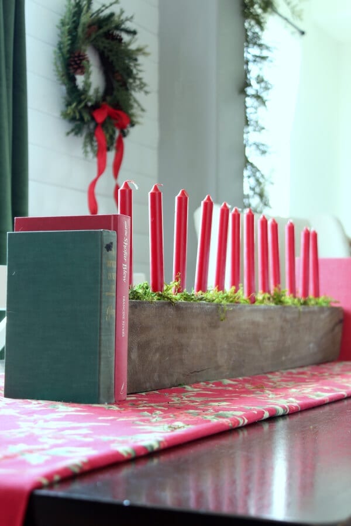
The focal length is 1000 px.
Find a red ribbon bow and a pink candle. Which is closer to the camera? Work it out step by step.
Red ribbon bow: at (102, 149), depth ≈ 385.2 cm
Pink candle: at (155, 239), depth ≈ 138.4 cm
Comparison: 138.4 < 385.2
Answer: pink candle
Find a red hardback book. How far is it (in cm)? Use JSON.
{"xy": [120, 277], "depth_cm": 126.1}
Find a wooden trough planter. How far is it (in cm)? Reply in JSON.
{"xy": [224, 340], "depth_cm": 155.4}
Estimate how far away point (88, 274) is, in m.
1.240
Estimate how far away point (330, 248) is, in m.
3.231
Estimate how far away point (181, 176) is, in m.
4.520
